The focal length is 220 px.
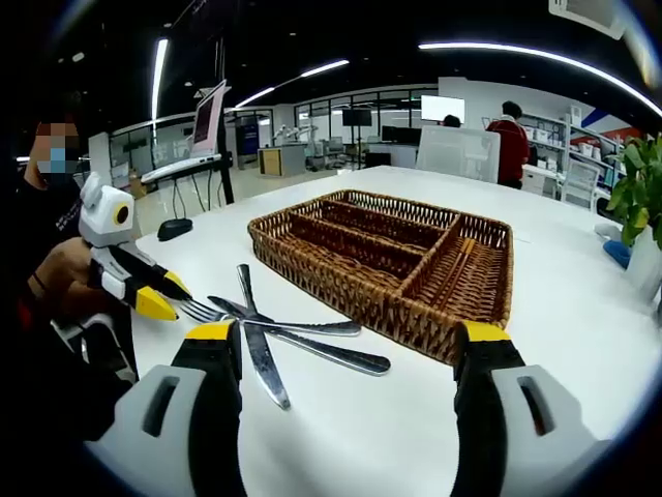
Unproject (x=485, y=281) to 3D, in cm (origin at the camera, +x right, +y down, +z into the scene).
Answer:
(18.6, 6.4, 23.6)

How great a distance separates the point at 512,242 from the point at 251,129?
244.39 inches

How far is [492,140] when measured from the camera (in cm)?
81.6

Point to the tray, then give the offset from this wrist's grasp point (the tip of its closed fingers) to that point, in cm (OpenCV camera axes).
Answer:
[382, 254], offset (3.8, -2.8, 14.0)

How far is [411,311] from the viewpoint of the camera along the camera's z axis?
159 mm

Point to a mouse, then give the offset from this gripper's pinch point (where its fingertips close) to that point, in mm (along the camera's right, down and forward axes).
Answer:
(174, 227), offset (-402, -65, 271)

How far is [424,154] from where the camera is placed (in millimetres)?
1060

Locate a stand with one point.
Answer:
(222, 166)

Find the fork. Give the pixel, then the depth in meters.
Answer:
(207, 310), 0.211 meters

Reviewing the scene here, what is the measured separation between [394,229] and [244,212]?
38.6 centimetres

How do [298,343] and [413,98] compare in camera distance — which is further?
[413,98]

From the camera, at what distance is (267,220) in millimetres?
345

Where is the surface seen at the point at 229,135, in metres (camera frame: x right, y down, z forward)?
(-3.091, -2.627, 4.980)

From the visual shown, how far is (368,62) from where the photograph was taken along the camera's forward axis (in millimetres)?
3553

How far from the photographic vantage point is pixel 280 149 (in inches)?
178.34

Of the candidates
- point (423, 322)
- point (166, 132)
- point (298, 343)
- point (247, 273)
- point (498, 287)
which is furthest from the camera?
point (166, 132)

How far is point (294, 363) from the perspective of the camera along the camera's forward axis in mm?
158

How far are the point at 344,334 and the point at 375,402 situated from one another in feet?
0.246

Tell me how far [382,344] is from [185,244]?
41.4 cm

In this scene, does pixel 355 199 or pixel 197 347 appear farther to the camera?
pixel 355 199

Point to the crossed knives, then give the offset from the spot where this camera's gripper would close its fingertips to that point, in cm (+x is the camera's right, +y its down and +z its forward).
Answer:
[261, 357], offset (-8.3, 5.6, 3.2)

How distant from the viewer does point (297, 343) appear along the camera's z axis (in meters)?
0.180
